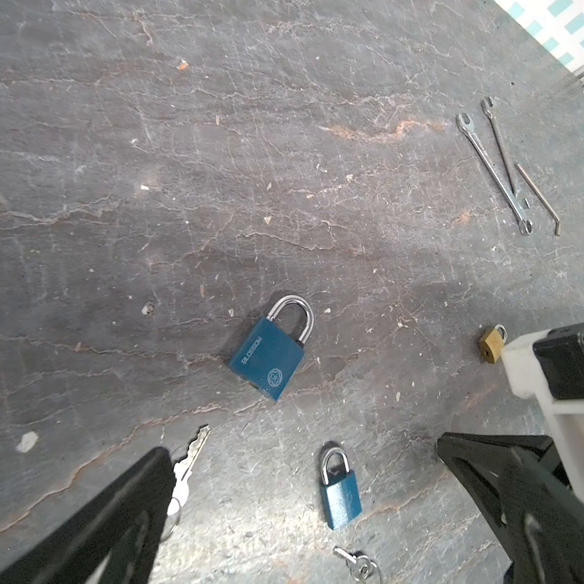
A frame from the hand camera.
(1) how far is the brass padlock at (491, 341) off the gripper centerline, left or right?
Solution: Right by 6.3 inches
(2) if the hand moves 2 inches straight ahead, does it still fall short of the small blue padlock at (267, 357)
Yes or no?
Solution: Yes
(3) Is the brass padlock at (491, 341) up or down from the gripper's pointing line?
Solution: Down
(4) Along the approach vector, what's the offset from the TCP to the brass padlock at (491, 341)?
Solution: ~8.0 inches
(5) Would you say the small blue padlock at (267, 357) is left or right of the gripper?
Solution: Left
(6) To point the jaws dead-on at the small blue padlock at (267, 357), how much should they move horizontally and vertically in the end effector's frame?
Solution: Left by 1.5 inches / down by 1.6 inches
